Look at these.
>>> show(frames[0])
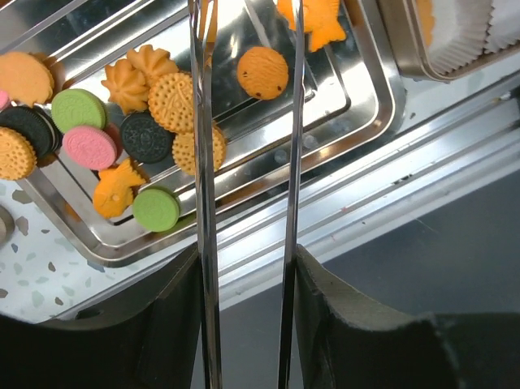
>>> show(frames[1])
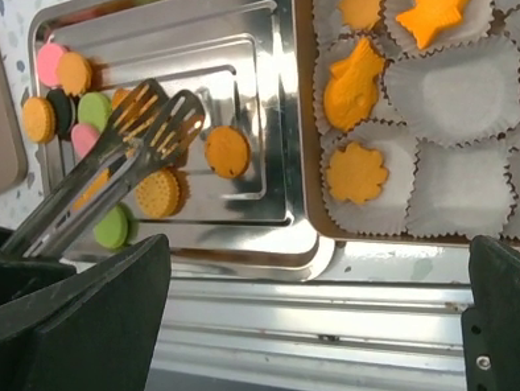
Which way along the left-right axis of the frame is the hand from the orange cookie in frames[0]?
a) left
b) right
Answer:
b
